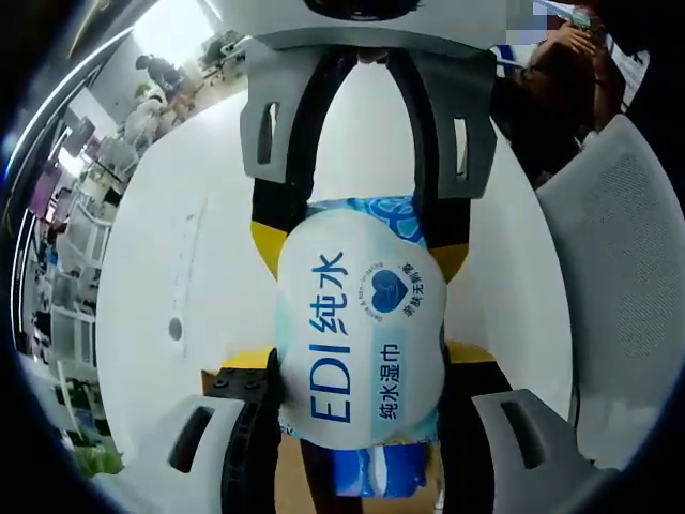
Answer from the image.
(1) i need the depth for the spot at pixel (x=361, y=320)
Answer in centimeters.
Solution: 8.7 centimeters.
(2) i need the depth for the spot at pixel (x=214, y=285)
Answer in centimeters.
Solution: 29.3 centimeters.
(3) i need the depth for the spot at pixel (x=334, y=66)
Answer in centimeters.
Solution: 7.0 centimeters.
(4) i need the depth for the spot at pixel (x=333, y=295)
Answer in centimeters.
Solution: 9.2 centimeters.
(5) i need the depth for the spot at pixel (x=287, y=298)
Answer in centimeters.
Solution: 9.8 centimeters.
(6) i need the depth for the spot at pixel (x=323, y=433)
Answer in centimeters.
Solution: 7.4 centimeters.
